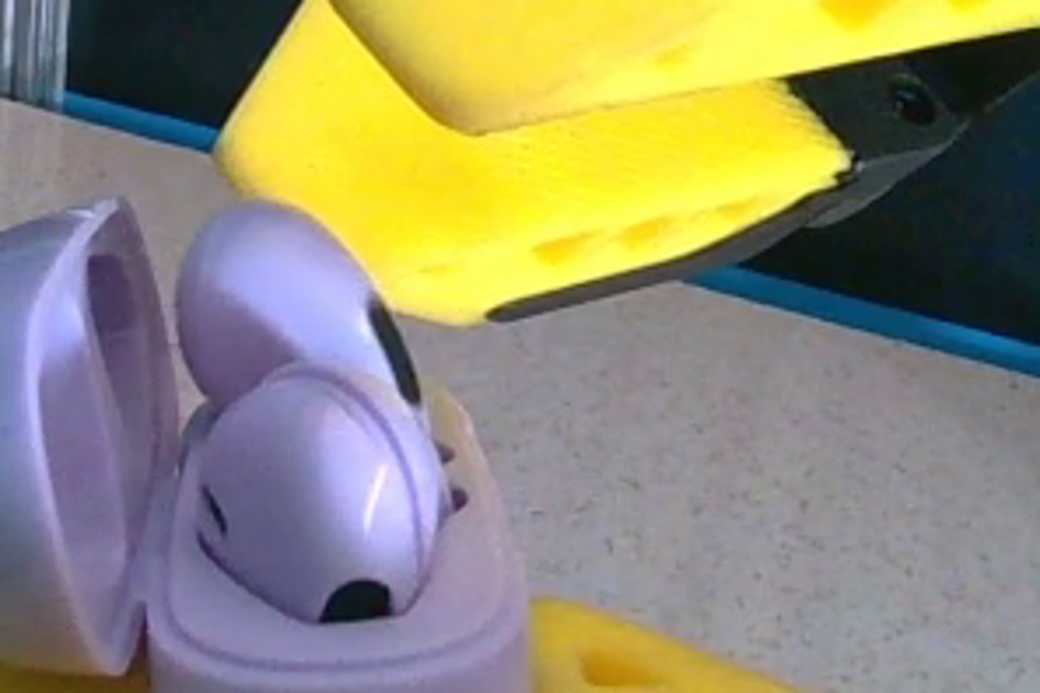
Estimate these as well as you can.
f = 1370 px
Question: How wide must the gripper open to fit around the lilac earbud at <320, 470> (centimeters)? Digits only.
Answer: 1.3

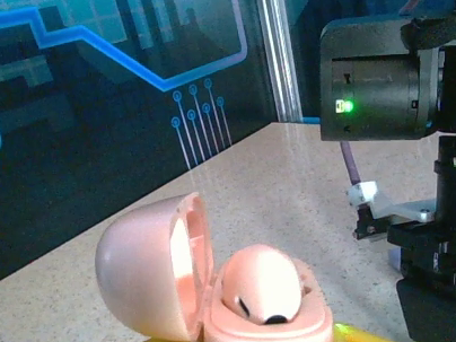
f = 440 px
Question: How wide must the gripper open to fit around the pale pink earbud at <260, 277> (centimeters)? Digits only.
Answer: 1.2

